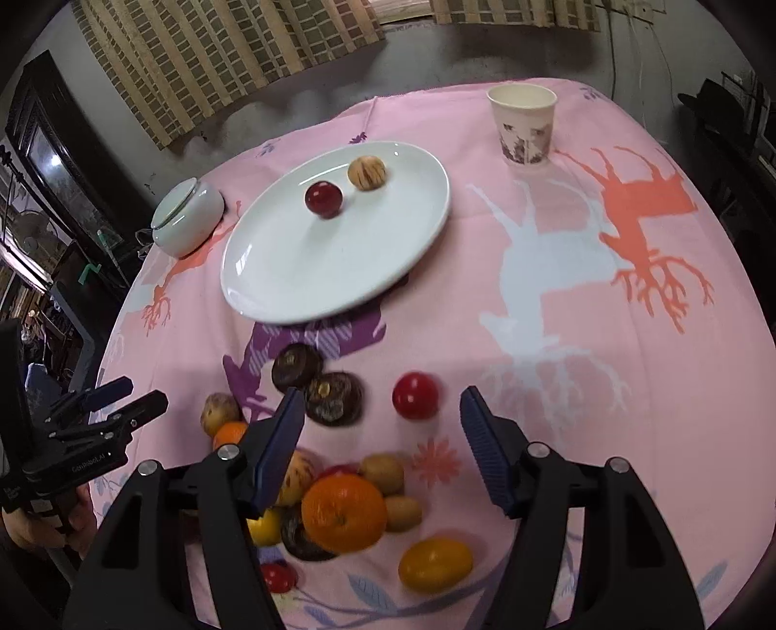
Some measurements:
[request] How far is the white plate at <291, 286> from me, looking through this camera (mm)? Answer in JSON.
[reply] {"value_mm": 281}
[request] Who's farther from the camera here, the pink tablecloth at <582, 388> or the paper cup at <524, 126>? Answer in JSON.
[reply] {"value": "paper cup"}
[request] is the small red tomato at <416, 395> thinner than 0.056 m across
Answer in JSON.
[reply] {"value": true}
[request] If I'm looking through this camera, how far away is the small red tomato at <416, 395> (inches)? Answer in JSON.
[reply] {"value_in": 7.0}
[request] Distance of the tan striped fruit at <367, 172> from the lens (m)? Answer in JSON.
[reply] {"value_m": 0.292}
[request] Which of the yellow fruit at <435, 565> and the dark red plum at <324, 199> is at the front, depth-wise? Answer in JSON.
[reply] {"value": "yellow fruit"}
